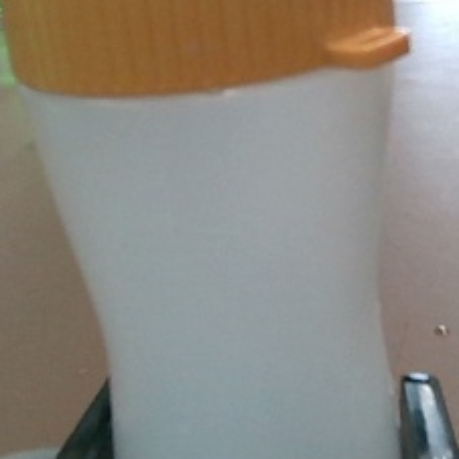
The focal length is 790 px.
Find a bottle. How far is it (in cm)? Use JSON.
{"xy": [206, 43], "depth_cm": 8.0}
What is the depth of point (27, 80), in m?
0.086
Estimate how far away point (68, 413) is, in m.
0.255
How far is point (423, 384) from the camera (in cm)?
14.8
